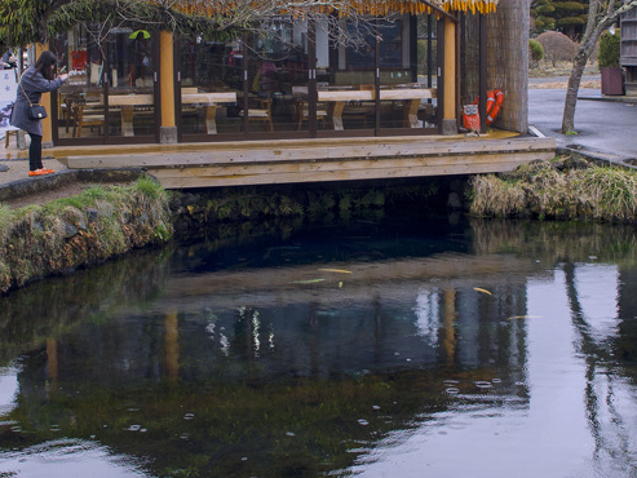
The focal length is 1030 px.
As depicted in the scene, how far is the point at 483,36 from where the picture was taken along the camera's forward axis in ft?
54.1

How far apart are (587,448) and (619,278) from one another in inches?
204

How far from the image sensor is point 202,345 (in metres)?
9.99

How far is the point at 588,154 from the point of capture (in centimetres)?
1554

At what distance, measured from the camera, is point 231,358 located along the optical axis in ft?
31.4

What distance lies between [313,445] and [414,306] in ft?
13.1

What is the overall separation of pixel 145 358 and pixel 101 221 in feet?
12.3

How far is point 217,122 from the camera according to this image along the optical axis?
1593 cm

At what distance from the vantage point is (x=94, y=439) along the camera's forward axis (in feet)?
25.3

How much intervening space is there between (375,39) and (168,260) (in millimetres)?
5387

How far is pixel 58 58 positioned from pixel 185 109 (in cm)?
199

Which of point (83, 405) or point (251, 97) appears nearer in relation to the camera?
point (83, 405)

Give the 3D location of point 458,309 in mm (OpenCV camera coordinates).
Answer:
(1505, 747, 11130)

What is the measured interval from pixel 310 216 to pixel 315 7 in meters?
3.69

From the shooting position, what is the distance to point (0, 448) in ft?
25.1

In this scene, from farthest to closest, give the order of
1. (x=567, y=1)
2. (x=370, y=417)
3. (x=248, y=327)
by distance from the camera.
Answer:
(x=567, y=1), (x=248, y=327), (x=370, y=417)

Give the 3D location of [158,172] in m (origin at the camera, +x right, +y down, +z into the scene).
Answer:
(-2.18, -0.93, 14.29)

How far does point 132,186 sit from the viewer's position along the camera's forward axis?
13.7 metres

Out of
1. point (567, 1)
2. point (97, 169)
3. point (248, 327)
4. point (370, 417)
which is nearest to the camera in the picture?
point (370, 417)

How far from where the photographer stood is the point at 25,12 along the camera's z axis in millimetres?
7752

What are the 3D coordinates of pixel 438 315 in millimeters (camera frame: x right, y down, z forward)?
(1269, 797, 10905)

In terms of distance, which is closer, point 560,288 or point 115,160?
point 560,288
